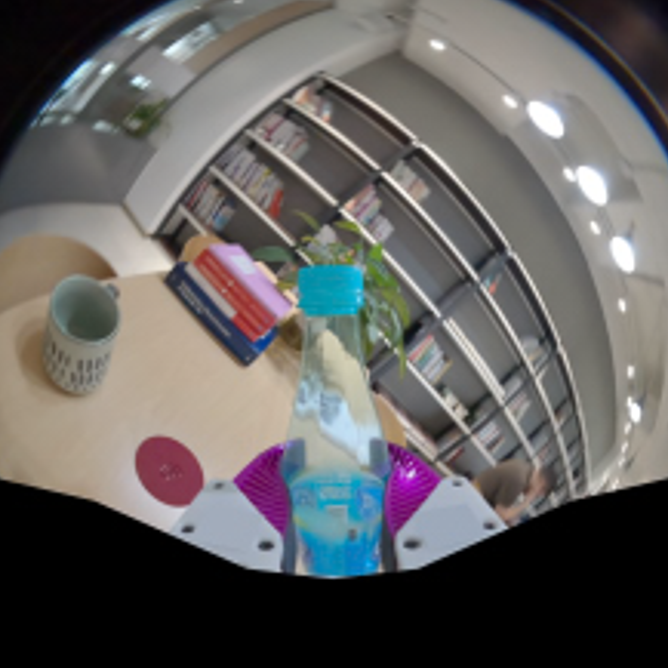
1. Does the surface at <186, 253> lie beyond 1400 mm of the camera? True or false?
False.
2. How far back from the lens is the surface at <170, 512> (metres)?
Approximately 0.192 m.
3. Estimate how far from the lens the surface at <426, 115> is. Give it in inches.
66.0 in from the camera.
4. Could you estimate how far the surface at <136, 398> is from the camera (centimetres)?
Roughly 26.1 cm.
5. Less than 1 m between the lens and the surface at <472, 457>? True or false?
False.
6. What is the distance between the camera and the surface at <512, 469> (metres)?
1.256 m.
